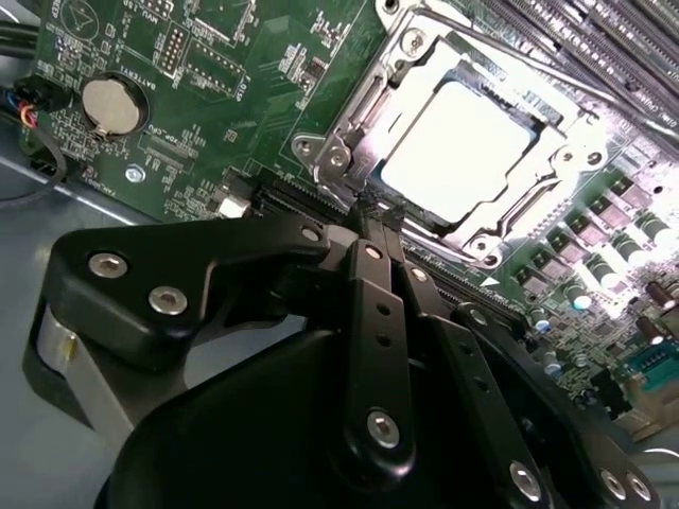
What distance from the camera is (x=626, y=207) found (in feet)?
0.541

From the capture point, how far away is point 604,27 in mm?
131

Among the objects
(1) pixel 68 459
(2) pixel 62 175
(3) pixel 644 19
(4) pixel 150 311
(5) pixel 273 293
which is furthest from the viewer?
(1) pixel 68 459

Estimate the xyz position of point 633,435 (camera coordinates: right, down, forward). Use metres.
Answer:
(0.146, 0.090, 0.205)

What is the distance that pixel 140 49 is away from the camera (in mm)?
143

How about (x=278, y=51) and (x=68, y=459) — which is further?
(x=68, y=459)

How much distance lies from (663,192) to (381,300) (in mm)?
141

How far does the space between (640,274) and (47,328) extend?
21.6 centimetres

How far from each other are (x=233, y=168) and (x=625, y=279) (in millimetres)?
177

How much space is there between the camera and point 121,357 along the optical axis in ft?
0.229

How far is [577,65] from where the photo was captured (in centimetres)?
13.8

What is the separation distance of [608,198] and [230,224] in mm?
147

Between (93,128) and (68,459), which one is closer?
(93,128)

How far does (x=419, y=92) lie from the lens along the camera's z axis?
14.0cm

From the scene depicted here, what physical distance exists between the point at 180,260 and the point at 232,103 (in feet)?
0.293

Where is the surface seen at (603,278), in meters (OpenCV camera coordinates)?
(0.113, 0.011, 0.177)

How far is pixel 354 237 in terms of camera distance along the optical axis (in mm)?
135

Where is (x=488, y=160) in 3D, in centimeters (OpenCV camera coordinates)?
(5.4, -3.3, 15.1)

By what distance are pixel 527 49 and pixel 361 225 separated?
0.259 feet

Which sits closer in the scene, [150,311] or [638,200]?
[150,311]

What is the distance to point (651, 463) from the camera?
187 mm

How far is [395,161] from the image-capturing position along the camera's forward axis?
0.503 ft

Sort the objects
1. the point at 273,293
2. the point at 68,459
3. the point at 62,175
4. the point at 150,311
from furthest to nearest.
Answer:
1. the point at 68,459
2. the point at 62,175
3. the point at 273,293
4. the point at 150,311
